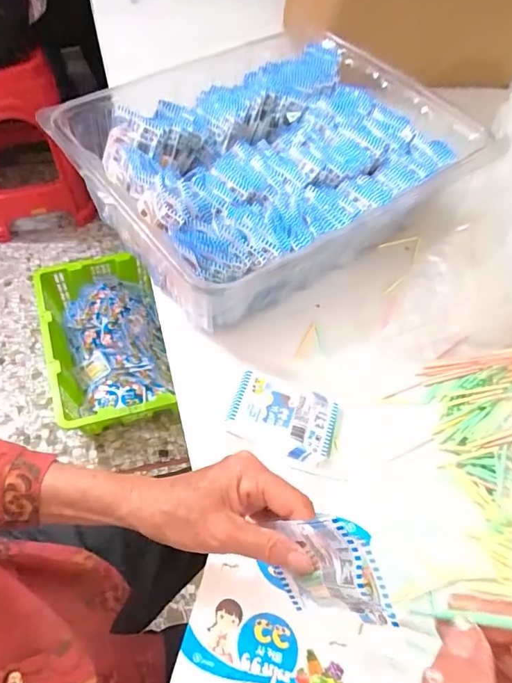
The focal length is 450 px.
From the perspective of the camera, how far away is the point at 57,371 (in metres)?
0.996

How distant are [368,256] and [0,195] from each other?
1.070 metres

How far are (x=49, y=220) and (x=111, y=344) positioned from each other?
1.733 ft

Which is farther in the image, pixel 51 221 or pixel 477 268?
pixel 51 221

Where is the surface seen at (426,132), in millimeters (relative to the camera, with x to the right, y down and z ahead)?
(211, -264, 620)

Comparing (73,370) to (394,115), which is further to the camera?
(73,370)

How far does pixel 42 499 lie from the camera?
11.66 inches

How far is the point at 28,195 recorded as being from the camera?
47.65 inches

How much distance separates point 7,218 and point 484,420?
1.341 meters

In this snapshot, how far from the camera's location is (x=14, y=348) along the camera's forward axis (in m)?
1.148

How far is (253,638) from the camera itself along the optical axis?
0.364 m

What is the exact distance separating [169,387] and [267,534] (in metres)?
0.850

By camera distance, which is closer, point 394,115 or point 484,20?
point 394,115

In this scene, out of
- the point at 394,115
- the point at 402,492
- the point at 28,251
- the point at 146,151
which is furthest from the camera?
the point at 28,251

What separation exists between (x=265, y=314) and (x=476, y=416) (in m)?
0.252

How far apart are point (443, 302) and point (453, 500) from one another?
9.46 inches

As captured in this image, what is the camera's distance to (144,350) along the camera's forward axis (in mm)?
1122

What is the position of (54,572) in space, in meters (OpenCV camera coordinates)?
(-0.204, 0.234, 0.415)

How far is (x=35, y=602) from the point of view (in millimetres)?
294

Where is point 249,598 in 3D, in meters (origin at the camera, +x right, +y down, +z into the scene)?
(-0.007, 0.225, 0.381)

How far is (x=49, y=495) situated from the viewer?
0.970ft

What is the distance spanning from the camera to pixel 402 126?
63.5 cm

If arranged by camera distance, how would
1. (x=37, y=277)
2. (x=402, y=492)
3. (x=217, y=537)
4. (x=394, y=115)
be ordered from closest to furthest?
(x=217, y=537), (x=402, y=492), (x=394, y=115), (x=37, y=277)
